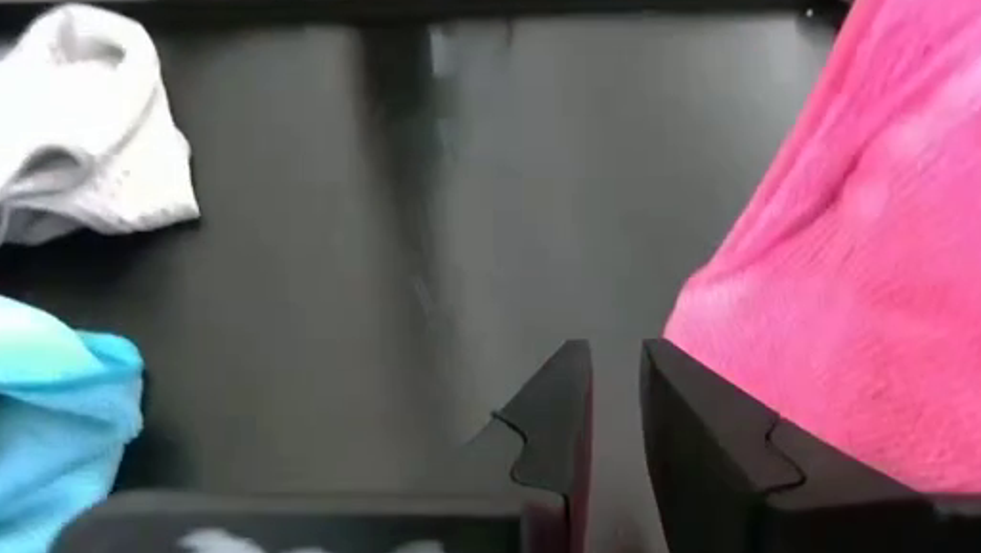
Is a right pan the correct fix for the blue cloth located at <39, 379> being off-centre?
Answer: no
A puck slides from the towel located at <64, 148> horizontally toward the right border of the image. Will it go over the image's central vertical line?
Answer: yes
